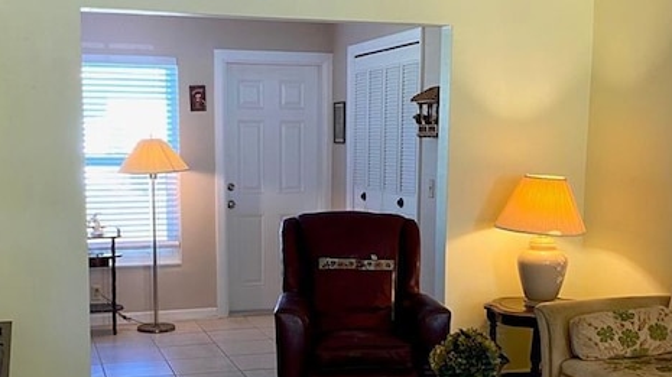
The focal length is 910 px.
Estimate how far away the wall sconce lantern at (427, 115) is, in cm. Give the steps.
Endpoints: (430, 86), (430, 138)
True size ≈ 31.3 cm
Size in the image = 138 − 86 = 52 px
Depth = focal length × true size ÷ size in the image = 910 × 31.3 ÷ 52 = 547.8 cm
